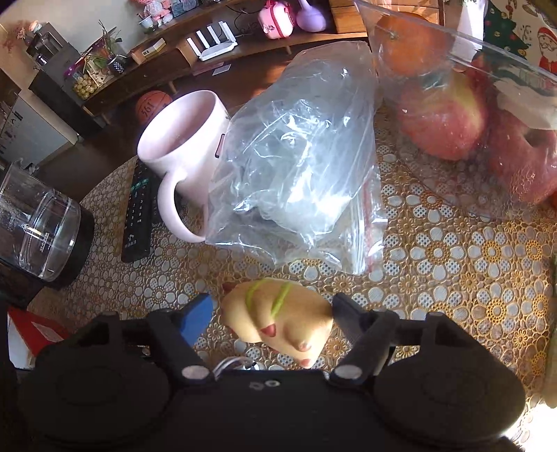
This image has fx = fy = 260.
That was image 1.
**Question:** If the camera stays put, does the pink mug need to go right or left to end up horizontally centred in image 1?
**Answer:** Right.

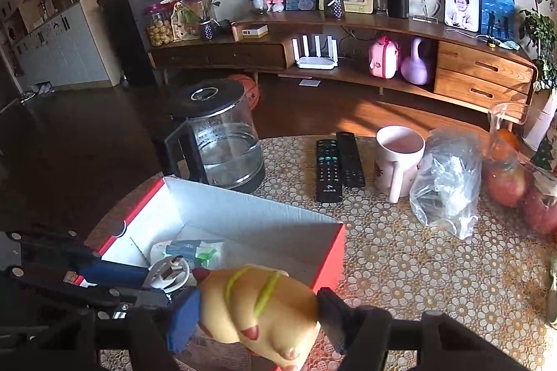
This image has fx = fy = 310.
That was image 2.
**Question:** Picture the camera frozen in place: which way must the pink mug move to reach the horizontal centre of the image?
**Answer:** Left.

